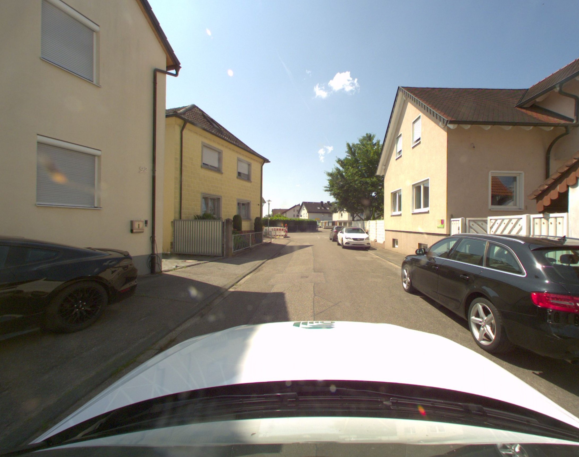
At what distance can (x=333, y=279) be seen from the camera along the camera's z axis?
277 inches

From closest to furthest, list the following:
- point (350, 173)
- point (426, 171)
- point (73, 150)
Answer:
point (73, 150) < point (426, 171) < point (350, 173)

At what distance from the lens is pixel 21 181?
532cm

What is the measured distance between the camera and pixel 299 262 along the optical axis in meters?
10.2

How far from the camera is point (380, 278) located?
7161 millimetres

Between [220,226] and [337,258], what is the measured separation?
214 inches

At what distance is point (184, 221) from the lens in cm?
1265

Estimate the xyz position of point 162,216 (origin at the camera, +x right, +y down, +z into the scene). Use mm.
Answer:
(-3817, -351, 8180)

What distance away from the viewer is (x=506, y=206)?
8.85 meters

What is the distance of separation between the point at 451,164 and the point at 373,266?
4646 millimetres

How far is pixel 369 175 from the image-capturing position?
2507 centimetres

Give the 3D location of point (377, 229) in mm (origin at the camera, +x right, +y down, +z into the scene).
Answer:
(6691, 95, 18839)

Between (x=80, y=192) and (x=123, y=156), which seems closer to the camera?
(x=80, y=192)

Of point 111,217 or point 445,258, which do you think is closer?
point 445,258

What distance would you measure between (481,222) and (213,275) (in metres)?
8.31

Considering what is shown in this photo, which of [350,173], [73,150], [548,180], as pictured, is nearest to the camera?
[548,180]

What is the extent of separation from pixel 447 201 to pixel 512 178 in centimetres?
286

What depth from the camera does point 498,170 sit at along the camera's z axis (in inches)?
346

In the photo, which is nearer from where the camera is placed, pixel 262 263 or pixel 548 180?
pixel 548 180

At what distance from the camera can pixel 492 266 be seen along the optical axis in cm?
310

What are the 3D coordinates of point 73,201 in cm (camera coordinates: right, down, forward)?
(-482, -62, 624)

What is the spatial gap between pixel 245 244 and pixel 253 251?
972mm

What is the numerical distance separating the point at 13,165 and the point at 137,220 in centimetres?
251
